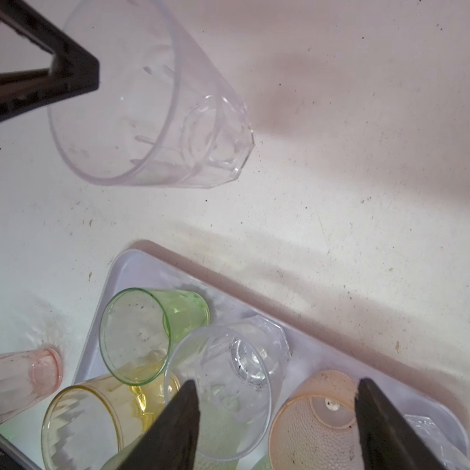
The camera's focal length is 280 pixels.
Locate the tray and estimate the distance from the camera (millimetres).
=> 325,347, 259 mm
